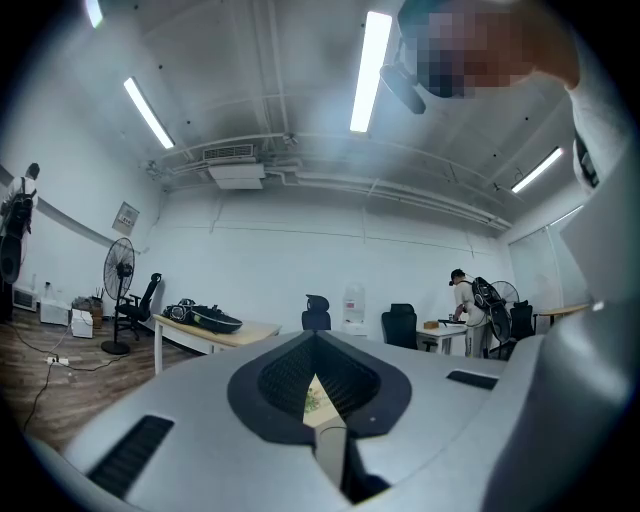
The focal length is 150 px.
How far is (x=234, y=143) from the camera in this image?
2002mm

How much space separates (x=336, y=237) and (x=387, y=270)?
96.6cm

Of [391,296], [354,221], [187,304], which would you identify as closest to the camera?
[187,304]

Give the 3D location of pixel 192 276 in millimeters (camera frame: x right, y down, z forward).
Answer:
(-2162, 361, 2126)

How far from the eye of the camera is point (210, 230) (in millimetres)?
2383

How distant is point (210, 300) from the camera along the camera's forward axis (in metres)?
2.03

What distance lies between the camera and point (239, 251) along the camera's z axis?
90.07 inches

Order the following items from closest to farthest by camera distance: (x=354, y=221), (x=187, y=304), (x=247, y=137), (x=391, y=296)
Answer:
(x=187, y=304) → (x=247, y=137) → (x=391, y=296) → (x=354, y=221)

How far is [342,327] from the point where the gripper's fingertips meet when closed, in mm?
1956

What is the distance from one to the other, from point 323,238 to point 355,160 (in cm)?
145.0

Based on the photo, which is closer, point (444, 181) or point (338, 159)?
point (338, 159)

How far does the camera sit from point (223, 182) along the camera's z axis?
7.453 ft

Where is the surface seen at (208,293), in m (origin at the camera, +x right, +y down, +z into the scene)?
(-1.766, 0.610, 2.062)

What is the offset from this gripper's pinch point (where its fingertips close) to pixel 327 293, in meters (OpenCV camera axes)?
(0.116, 0.495, 2.014)

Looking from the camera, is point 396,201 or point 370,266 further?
point 396,201

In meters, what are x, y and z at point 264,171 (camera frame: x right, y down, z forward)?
(-0.836, -1.296, 2.071)

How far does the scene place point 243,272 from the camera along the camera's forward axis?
7.181 feet

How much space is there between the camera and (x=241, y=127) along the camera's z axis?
1.83 meters

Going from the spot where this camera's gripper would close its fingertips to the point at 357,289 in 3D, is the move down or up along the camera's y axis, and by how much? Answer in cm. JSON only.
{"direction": "down", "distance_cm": 39.1}

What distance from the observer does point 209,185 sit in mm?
2630

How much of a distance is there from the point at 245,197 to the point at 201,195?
112.3 centimetres

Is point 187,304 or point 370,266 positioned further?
point 370,266

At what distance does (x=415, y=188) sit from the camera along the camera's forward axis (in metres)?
2.00

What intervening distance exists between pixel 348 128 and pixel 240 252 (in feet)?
8.70

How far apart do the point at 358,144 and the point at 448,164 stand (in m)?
2.02

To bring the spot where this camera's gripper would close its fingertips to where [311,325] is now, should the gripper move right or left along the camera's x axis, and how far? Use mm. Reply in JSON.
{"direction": "left", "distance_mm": 69}

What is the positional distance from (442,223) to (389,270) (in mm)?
1738
